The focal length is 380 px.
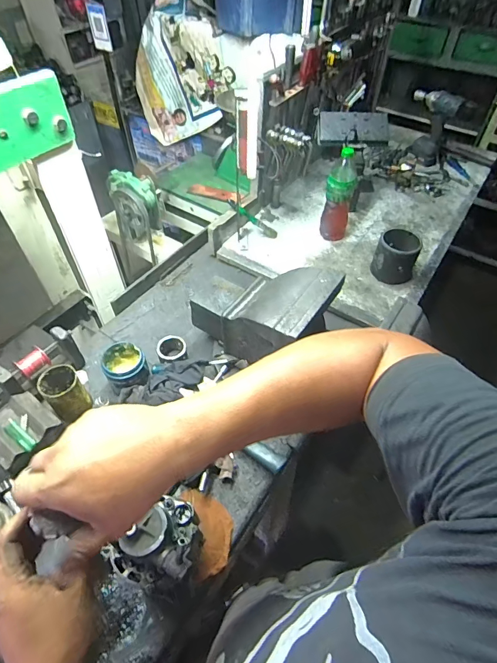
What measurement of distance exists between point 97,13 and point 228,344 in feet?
5.396

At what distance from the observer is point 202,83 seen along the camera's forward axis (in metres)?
1.511

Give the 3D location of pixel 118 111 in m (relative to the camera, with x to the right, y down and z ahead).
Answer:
(-0.648, -1.093, 1.907)

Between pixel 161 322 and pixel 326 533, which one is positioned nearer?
pixel 161 322

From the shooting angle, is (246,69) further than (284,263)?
Yes

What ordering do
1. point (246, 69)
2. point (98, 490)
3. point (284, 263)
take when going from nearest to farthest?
point (98, 490) → point (284, 263) → point (246, 69)

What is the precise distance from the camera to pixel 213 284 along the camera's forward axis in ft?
2.951

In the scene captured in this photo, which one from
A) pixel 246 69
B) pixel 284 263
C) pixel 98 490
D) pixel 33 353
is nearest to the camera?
pixel 98 490

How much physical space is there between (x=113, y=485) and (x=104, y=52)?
2.032 m

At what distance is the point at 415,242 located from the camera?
1066 mm

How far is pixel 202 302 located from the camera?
0.869 meters

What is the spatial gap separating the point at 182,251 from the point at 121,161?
48.37 inches

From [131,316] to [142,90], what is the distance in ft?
3.993

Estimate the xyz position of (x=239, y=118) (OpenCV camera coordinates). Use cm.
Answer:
(-2.0, -49.5, 89.0)

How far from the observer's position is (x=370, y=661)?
8.77 inches

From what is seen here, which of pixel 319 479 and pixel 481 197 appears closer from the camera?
pixel 319 479

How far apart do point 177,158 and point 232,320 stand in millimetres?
1392

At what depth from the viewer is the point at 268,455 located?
2.486ft

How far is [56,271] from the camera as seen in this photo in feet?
4.291

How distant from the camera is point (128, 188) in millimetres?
1179

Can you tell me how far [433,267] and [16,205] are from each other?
123.3 cm

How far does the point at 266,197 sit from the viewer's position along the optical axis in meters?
1.276

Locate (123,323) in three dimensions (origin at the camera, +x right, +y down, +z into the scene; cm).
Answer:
(-33.9, -2.1, 103.3)
